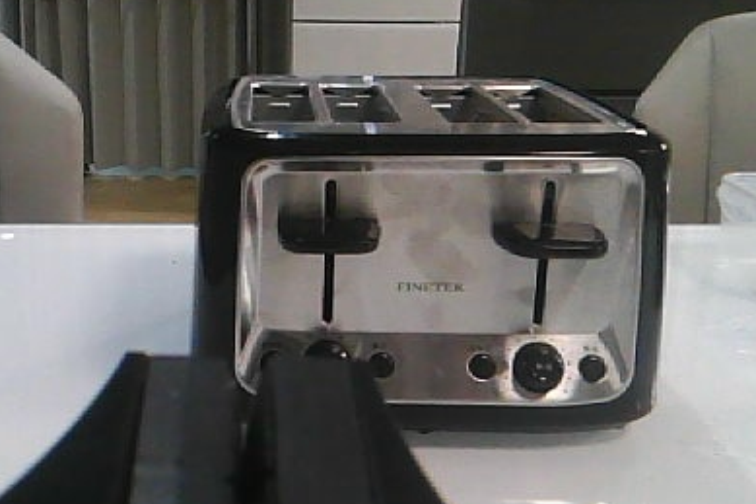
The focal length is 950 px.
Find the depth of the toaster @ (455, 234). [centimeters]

about 51.3 centimeters

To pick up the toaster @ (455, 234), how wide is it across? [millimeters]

about 248 millimeters

